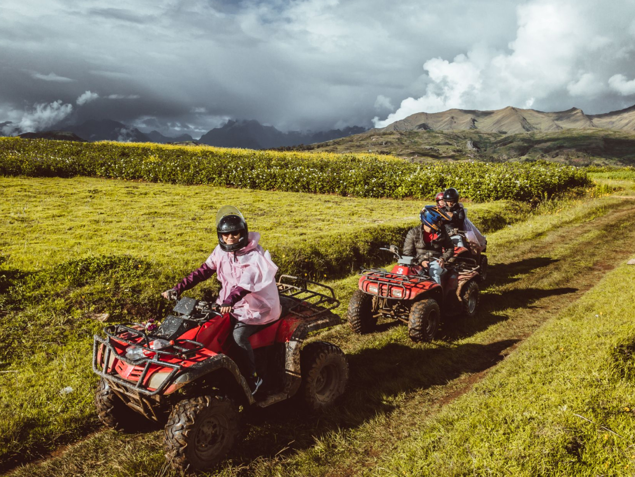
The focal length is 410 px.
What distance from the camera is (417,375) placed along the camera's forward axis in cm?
552

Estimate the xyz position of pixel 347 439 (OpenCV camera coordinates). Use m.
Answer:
(0.31, 2.07, 4.20)

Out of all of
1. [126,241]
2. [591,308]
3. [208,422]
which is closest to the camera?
[208,422]

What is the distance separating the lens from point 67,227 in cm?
1158

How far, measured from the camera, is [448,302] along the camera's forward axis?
24.4ft

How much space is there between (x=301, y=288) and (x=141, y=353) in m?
2.17

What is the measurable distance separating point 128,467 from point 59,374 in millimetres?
2254

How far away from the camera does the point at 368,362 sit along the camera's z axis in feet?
19.5

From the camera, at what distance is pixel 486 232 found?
644 inches

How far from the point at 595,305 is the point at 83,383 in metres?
8.62

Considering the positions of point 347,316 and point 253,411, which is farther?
point 347,316

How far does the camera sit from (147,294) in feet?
24.2

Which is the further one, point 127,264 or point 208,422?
point 127,264

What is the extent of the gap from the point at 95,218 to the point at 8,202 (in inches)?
205

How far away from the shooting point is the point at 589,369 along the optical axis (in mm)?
5149

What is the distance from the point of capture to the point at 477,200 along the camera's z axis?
21.7 m

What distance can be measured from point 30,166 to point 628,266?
2895cm

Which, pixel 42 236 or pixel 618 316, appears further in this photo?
pixel 42 236

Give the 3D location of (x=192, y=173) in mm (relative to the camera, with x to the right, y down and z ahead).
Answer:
(-8118, -4200, 26068)

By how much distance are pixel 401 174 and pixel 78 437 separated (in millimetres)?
22666

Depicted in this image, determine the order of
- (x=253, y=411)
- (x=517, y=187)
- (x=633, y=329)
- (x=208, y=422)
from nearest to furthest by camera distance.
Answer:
1. (x=208, y=422)
2. (x=253, y=411)
3. (x=633, y=329)
4. (x=517, y=187)

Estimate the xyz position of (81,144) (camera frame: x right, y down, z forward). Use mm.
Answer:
(-22556, -8983, 38146)

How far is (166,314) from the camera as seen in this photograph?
24.0ft
